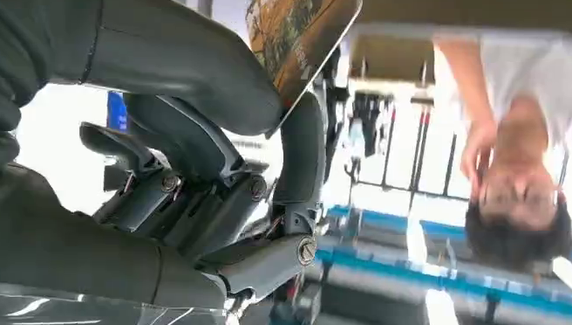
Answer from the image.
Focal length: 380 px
Range to the spot at 400,51? (in feet)
The distance between the lens and the spot at 400,51 is 8.6 ft.
i need the depth for the spot at 371,146
(in feet)
The distance between the lens and the spot at 371,146 is 14.3 ft.
Let me check the distance from the spot at 402,65 to the spot at 371,146. (in feet)
Measured in 3D, the distance from the spot at 402,65 to the spot at 371,146 is 6.0 ft.
Need depth of the spot at 337,247 from the camera. (in feet)
The range from the camera to the spot at 337,247 is 15.2 ft.
